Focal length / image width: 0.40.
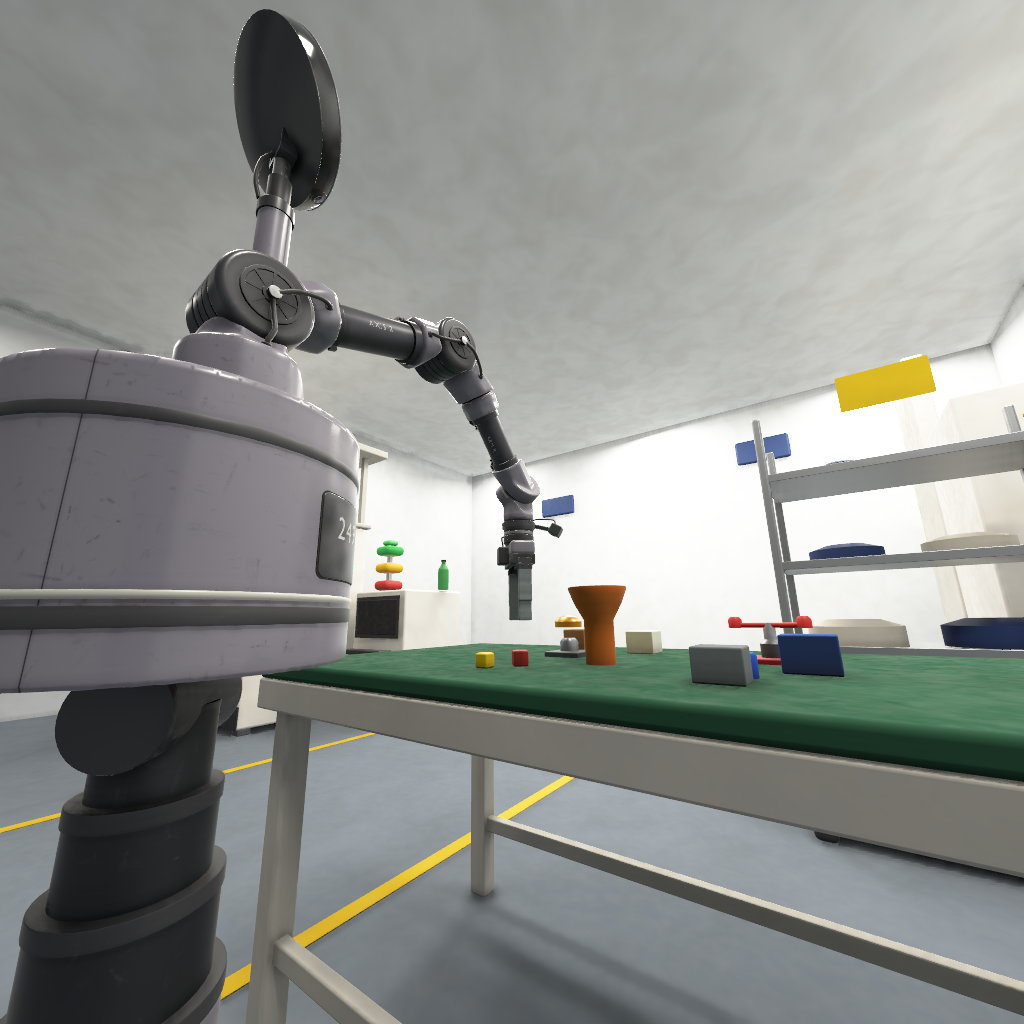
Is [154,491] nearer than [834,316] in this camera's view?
Yes

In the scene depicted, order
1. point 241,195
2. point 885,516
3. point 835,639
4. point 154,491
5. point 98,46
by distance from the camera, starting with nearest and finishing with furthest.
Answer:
1. point 154,491
2. point 835,639
3. point 98,46
4. point 241,195
5. point 885,516

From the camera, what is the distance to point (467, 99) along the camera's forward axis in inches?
105.84

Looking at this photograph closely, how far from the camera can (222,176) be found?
3131 millimetres

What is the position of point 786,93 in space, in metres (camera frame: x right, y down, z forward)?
(1.683, -2.566, 2.683)

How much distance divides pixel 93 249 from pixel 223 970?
5378 millimetres

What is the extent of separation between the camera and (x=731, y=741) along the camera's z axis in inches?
17.78

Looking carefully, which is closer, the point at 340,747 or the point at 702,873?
the point at 702,873

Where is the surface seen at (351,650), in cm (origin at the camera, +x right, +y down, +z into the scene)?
(-137.2, 118.4, 374.0)

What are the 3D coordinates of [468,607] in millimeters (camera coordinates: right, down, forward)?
(-912, 2002, 9170)

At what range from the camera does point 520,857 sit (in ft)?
5.240

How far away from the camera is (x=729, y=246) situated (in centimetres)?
379.5

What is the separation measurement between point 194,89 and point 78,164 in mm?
1189

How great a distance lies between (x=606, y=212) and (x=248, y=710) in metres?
4.786

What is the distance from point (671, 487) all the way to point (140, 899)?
7.453m

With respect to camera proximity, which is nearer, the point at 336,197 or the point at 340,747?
the point at 340,747

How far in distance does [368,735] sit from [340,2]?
443.0cm

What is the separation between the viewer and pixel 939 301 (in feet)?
14.802

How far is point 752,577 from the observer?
6.260 meters

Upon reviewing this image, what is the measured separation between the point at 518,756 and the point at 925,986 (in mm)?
1310

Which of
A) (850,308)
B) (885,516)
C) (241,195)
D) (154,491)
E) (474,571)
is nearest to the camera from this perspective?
(154,491)

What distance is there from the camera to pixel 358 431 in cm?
742.0

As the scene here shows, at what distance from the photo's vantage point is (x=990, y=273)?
4.146 meters
